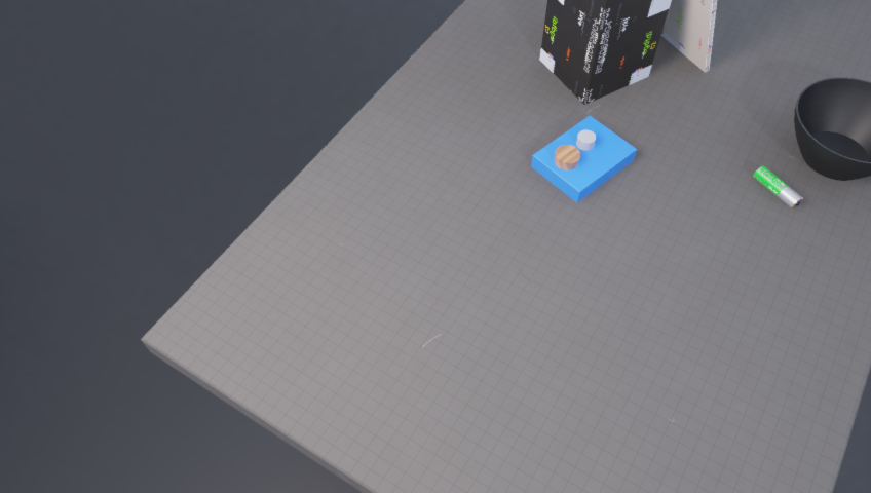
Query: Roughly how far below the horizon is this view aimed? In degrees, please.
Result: Around 55 deg
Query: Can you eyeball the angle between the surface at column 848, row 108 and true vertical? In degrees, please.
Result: Around 27 deg
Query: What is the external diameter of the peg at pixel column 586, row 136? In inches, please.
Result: Around 0.7 inches
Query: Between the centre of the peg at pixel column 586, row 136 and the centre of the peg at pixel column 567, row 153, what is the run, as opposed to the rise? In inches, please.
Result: Around 1.2 inches
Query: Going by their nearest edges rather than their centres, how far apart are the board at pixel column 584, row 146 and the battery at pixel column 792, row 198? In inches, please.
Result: Around 4.7 inches
